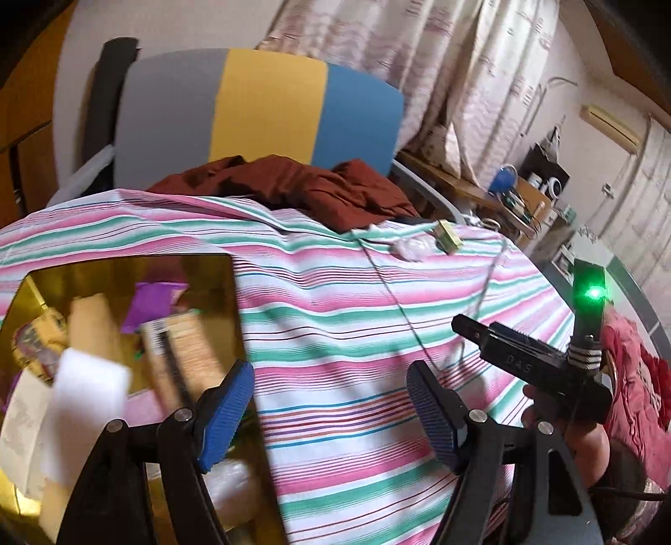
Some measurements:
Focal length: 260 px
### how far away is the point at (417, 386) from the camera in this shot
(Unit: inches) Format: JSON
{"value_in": 3.9}

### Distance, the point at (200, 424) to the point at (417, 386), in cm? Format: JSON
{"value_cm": 8.4}

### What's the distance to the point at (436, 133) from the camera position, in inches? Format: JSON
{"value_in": 42.1}

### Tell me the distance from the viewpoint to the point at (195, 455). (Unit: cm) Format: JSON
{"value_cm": 5.5}

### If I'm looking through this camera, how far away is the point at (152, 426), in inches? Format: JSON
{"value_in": 2.5}

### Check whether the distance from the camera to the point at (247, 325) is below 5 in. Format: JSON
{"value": false}

